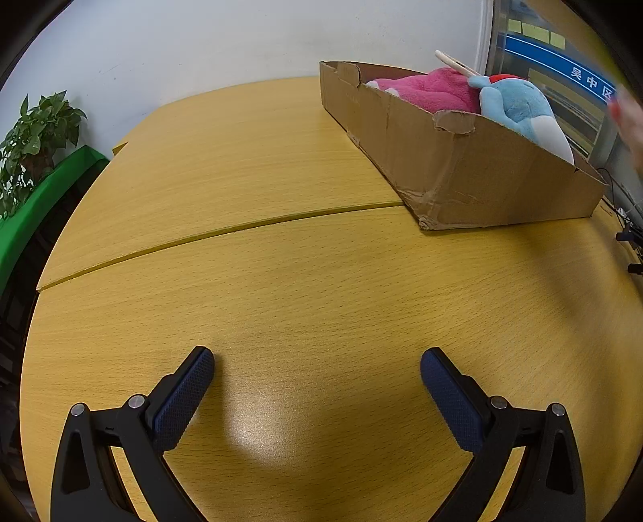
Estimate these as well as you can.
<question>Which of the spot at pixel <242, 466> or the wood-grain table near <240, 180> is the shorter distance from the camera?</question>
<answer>spot at pixel <242, 466></answer>
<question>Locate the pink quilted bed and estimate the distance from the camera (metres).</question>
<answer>Not in the image.</answer>
